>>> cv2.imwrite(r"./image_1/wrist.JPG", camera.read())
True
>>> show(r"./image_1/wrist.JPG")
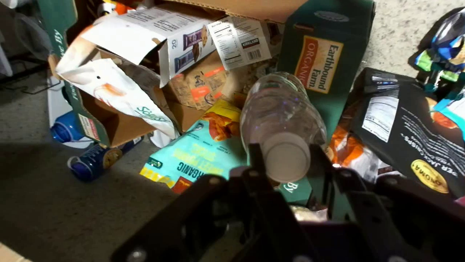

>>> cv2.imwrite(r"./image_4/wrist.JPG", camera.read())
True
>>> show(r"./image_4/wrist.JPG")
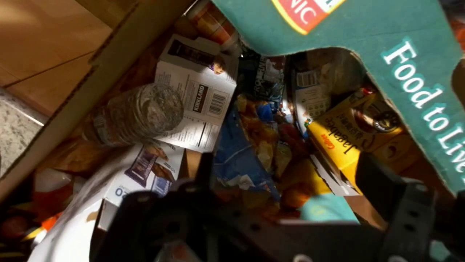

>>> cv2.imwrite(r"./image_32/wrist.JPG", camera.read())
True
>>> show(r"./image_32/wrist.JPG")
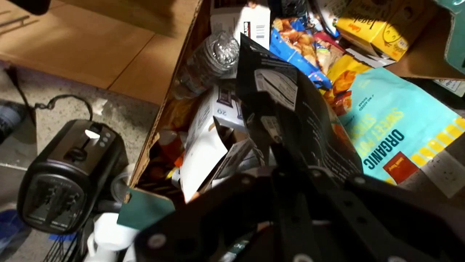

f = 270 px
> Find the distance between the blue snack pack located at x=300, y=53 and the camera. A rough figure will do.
Estimated at 495 mm.
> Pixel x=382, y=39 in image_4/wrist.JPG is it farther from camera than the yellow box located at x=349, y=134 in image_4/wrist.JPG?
no
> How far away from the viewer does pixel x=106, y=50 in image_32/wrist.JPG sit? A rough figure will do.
Its depth is about 989 mm.
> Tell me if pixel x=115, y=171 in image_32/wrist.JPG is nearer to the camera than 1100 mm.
yes
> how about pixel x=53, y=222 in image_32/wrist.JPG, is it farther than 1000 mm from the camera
no
